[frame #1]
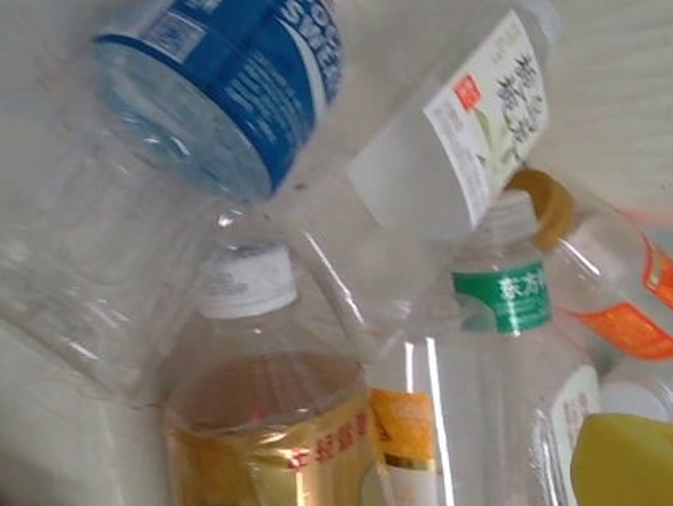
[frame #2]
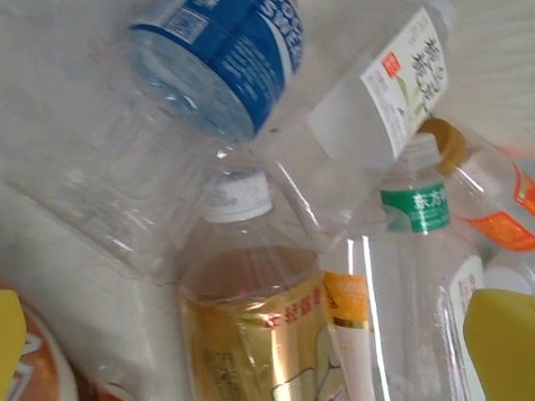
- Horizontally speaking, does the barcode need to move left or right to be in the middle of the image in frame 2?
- right
